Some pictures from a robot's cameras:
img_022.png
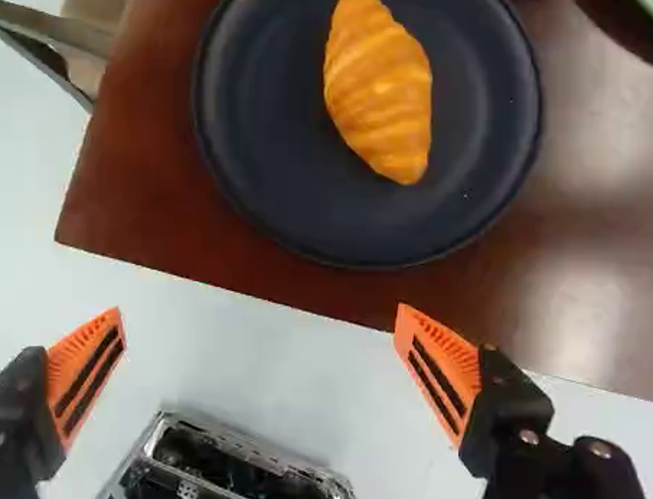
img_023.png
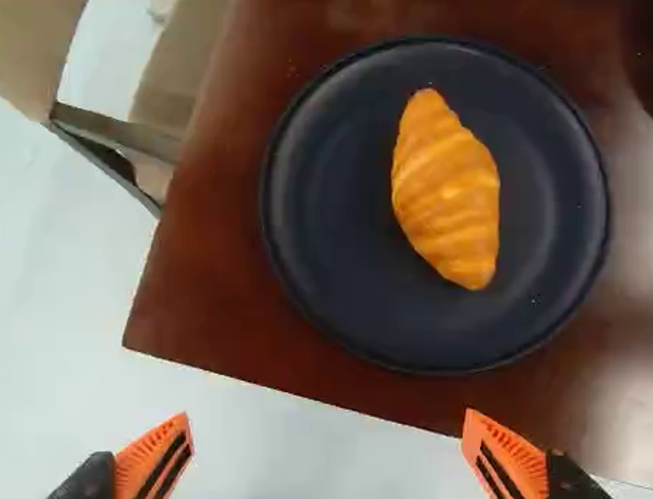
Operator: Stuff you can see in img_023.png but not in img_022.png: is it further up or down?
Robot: Up
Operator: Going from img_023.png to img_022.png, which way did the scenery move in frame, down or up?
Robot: Up
